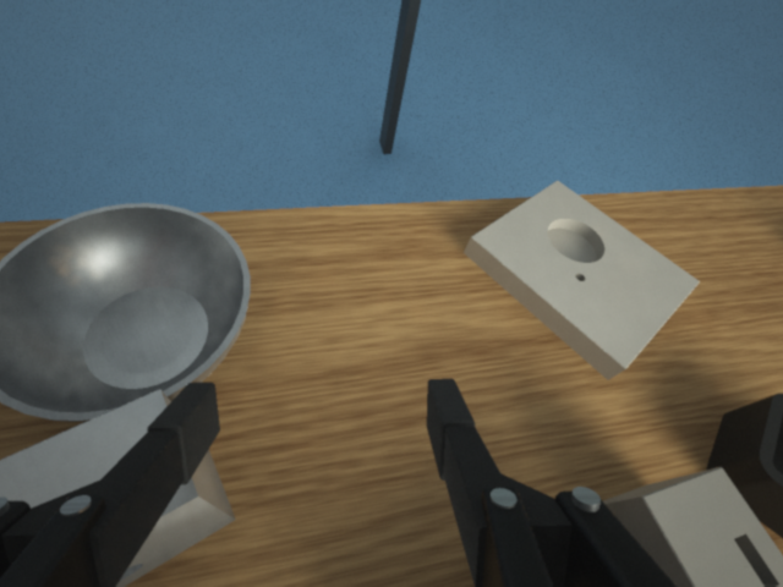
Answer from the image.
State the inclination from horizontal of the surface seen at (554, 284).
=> approx. 0°
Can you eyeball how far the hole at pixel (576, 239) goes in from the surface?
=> approx. 0.4 inches
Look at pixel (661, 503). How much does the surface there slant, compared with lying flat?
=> approx. 0°
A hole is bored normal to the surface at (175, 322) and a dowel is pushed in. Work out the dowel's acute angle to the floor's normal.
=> approx. 0°
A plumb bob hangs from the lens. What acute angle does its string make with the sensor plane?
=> approx. 55°
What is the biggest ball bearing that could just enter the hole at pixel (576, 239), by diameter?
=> approx. 1.6 inches
